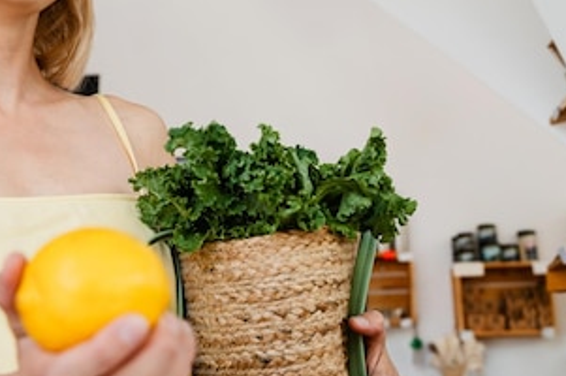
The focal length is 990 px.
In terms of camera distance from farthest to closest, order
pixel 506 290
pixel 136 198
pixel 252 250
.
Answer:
pixel 506 290, pixel 136 198, pixel 252 250

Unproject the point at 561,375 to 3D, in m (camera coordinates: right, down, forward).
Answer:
(1.22, 0.82, 4.44)

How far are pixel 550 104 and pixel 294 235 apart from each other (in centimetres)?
234

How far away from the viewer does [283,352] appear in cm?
96

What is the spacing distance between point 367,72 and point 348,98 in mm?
161

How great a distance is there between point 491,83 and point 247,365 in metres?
2.38

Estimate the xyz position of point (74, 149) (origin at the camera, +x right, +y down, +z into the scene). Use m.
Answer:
(-0.26, -0.05, 1.24)

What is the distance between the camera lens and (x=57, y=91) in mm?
1366

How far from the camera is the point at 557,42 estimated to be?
263 centimetres

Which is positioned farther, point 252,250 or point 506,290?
point 506,290

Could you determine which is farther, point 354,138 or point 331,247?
point 354,138

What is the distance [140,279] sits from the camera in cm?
54

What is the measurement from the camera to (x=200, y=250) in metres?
0.99

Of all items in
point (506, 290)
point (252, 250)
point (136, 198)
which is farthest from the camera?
point (506, 290)

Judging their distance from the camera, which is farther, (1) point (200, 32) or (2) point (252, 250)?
(1) point (200, 32)

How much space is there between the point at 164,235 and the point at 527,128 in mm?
3857

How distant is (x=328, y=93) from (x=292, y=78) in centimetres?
19

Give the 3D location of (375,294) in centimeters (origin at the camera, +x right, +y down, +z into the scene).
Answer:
(42, 48, 457)

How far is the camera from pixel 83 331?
0.52m

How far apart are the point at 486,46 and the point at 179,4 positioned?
2.07 m

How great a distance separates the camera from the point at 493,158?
15.2 ft

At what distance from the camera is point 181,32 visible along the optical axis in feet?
15.8

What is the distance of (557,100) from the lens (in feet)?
10.3
